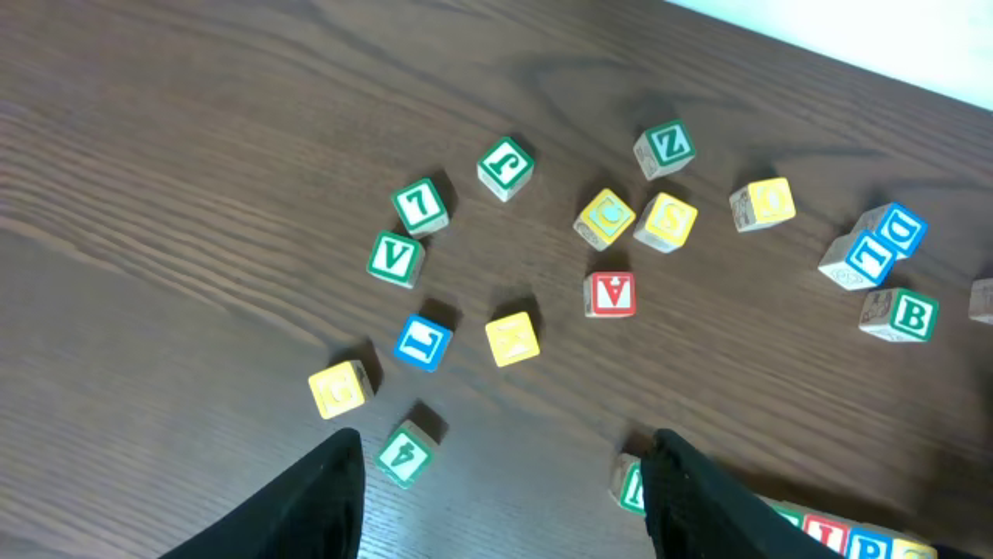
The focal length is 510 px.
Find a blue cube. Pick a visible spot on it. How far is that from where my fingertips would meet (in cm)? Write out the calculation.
Where the fingertips would meet: pixel (494, 458), depth ≈ 9.5 cm
Blue cube: pixel (422, 343), depth ≈ 33.9 cm
Ahead = object depth − fingertip depth = 33.9 − 9.5 = 24.4 cm
Right of the fingertips ≈ -5.1 cm
Down from the fingertips ≈ 0.9 cm
Distance = √(ahead² + right² + down²) = √(24.4² + (-5.1)² + 0.9²) = 24.9 cm
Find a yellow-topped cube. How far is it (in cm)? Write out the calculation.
Pixel: (512, 336)
Edge pixels: (490, 346), (534, 332)
Size in the image = √((534 − 490)² + (346 − 332)²) = 46 px
Physical size ≈ 3.1 cm
Distance = focal length × physical size / size in the image = 510 × 3.1 / 46 = 34.4 cm
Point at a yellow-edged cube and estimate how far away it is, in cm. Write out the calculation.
Pixel: (764, 208)
Edge pixels: (756, 182), (767, 225)
Size in the image = √((767 − 756)² + (225 − 182)²) = 44 px
Physical size ≈ 3.2 cm
Distance = focal length × physical size / size in the image = 510 × 3.2 / 44 = 37.1 cm
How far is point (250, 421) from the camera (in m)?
0.358
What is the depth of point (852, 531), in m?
0.329
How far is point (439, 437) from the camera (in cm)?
36.0
